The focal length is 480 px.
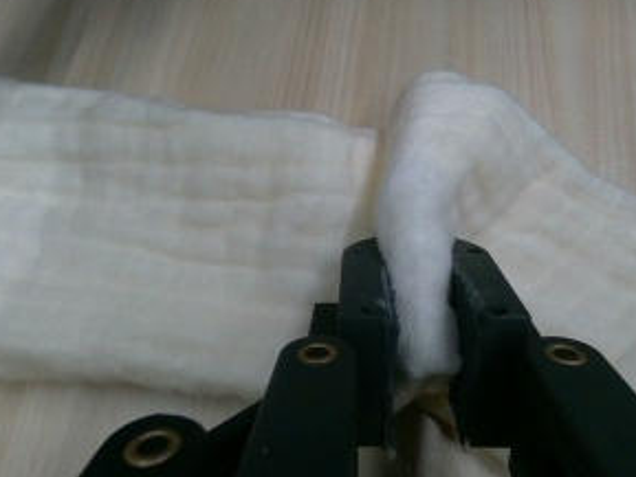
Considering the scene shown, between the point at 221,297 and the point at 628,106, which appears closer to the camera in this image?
the point at 221,297

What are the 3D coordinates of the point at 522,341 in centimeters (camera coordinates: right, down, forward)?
(3.2, 1.6, 7.1)

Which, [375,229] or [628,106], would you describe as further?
[628,106]

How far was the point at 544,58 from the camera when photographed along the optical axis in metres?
0.148

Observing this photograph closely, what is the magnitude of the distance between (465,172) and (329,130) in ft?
0.113

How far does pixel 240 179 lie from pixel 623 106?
0.119 m

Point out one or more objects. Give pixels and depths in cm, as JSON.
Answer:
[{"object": "cloth", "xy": [124, 271], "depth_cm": 10.5}]

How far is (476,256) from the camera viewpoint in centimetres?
9.1

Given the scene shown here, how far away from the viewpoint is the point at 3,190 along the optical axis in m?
0.117

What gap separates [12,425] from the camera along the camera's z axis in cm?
11.1

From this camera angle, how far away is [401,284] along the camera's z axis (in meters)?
0.091

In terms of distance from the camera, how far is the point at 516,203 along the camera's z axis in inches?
4.39

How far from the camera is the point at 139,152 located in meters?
0.119

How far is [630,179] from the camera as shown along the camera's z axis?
129mm

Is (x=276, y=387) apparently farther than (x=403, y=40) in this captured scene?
No

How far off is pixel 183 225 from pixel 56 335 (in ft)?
0.116

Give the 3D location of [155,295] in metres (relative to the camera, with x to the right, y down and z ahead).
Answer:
(-0.033, 0.012, 0.102)
